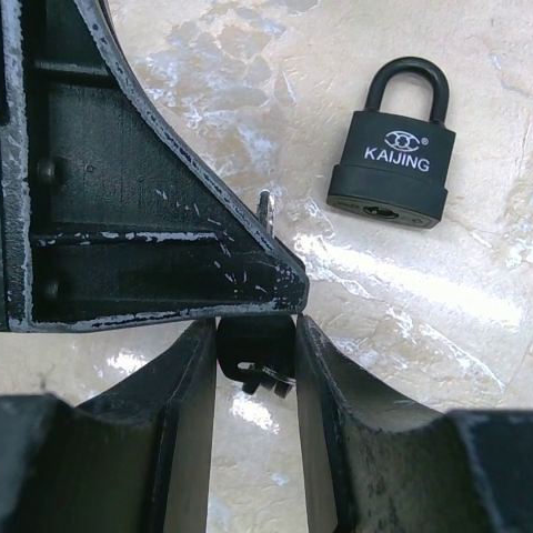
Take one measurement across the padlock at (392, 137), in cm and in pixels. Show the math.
Physical size ~ 5.1 cm
Edges: (350, 128), (451, 150)
Apparent size = sqrt((451 - 350)**2 + (150 - 128)**2) = 103 px
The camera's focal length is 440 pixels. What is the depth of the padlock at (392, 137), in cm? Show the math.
Depth = focal length * physical size / apparent size = 440 * 5.1 / 103 = 21.8 cm
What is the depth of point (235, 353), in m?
0.139
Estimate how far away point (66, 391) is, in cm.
24.9
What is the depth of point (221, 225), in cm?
11.5
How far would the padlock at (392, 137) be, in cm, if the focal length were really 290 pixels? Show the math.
Depth = focal length * physical size / apparent size = 290 * 5.1 / 103 = 14.4 cm
